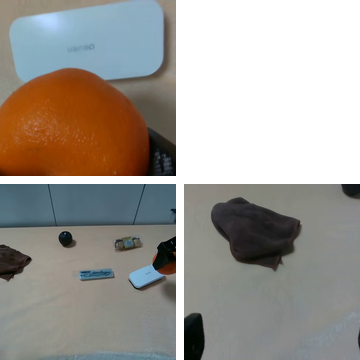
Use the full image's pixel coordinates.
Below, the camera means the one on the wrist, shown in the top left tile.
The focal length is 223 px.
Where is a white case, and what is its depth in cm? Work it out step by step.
Location: (88, 44)
Edges: (12, 53), (163, 35)
Span in the image = √((163 − 12)² + (53 − 35)²) = 152 px
True span ≈ 13.1 cm
Distance from the camera = focal length × true span ÷ span in the image = 223 × 13.1 ÷ 152 = 19.2 cm
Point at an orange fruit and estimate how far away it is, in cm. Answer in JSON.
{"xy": [68, 126], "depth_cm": 7.9}
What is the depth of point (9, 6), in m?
0.221
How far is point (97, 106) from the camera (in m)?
0.082
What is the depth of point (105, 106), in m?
0.083
